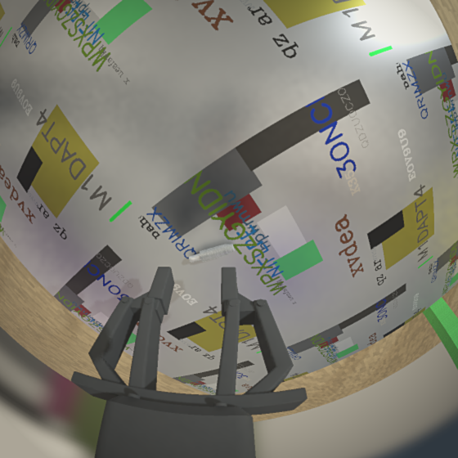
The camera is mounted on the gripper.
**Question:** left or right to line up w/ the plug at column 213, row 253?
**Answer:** right

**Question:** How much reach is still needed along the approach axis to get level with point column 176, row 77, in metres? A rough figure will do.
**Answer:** 0.04 metres

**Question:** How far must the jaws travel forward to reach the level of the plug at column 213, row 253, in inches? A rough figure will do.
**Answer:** 1 inch

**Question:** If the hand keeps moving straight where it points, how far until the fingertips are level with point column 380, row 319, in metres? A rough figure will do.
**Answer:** 0.03 metres

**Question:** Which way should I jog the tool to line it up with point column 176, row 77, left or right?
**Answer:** left

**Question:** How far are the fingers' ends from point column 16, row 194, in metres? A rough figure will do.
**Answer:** 0.22 metres

